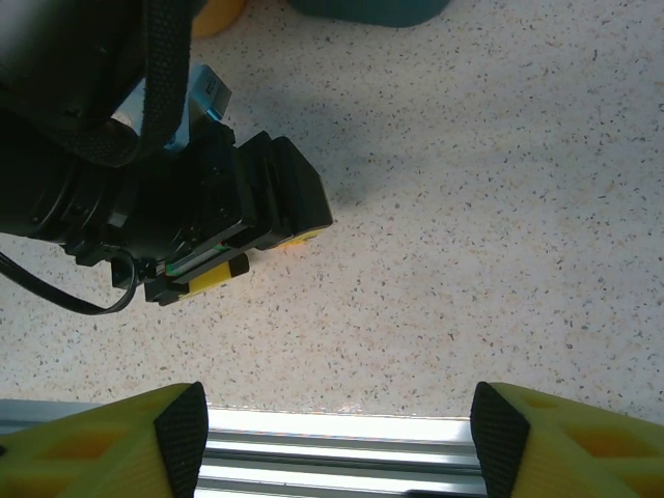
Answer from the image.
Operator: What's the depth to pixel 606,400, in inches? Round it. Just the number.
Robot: 10
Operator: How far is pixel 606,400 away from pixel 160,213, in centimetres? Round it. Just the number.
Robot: 29
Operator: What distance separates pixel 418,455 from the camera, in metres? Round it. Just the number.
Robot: 0.29
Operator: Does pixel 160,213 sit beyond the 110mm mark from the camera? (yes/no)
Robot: yes
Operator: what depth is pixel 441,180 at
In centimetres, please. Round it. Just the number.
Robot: 29
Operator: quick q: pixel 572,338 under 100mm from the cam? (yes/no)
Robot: no
